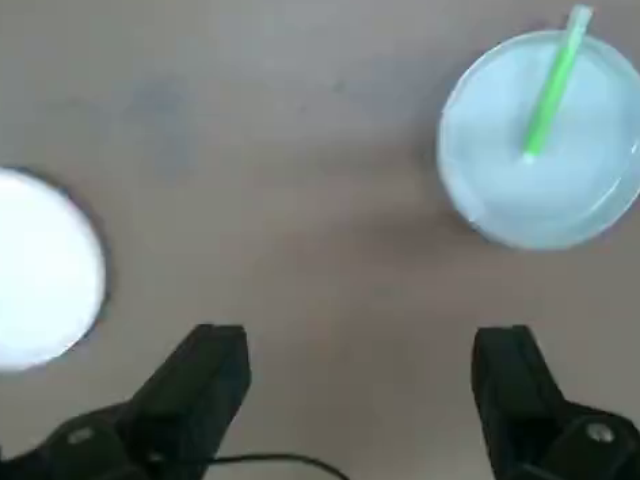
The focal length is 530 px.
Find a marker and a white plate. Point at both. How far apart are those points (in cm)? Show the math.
Marker: at (553, 86), depth ~ 43.8 cm
White plate: at (21, 269), depth ~ 46.8 cm
Offset in the image plane ~ 49.6 cm
Depth offset = 46.8 - 43.8 = 3.0 cm
Straight-line distance = sqrt(offset in the image plane**2 + depth offset**2) = sqrt(49.6**2 + 3.0**2) = 49.7 cm
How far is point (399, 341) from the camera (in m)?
0.49
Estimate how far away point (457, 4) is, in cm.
44.0
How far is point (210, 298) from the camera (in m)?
0.48
